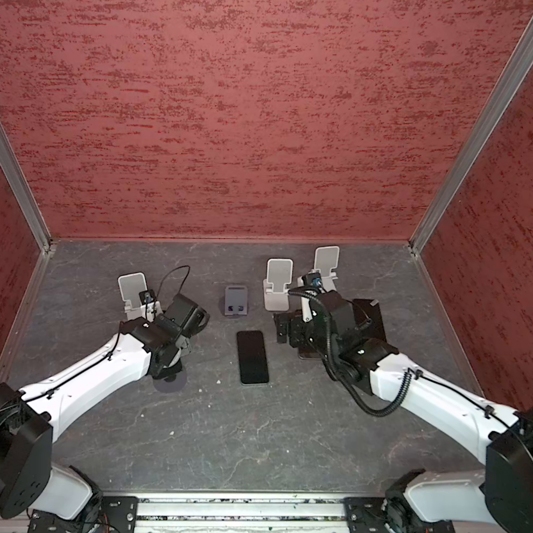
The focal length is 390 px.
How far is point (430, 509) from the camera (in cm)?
60.7
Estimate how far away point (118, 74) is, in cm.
86.3
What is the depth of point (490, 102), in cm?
90.6
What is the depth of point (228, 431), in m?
0.865
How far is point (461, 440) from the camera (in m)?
0.488
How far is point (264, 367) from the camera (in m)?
0.971
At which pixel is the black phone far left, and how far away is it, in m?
(256, 370), 0.951 m
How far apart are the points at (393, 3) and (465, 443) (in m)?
0.795
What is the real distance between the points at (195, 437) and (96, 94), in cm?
80.9
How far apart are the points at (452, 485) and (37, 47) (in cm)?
109.6
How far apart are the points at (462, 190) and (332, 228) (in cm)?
35.6
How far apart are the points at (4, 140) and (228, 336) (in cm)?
75.6
